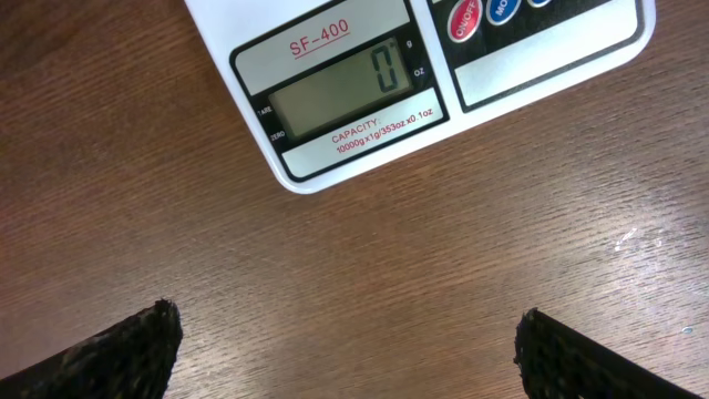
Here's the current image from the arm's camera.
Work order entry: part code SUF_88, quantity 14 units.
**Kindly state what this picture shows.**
The picture shows part of a white digital scale on a brown wood-grain surface, with two dark gripper fingers at the lower corners.

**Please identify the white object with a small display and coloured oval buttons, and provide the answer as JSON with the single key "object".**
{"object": "digital scale"}

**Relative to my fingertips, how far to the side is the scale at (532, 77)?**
Right by 3 inches.

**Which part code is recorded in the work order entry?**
SUF_88

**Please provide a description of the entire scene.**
A white digital scale, marked SF-400 and displaying 0, lies partly in view at the top of the image on a brown wood-grain surface. Two dark gripper fingers extend into view from the lower left and lower right corners. The surface between them is clear, apart from a few small shiny spots on the right.

